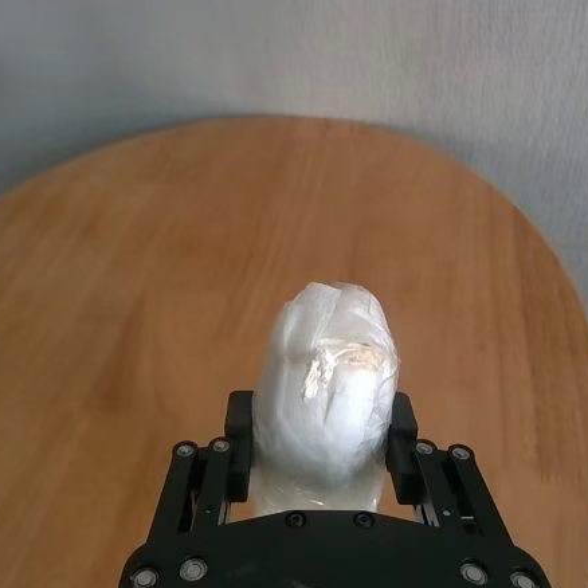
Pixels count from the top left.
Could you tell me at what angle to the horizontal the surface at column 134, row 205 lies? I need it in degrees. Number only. 0
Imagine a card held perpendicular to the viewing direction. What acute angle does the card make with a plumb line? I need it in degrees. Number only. 47
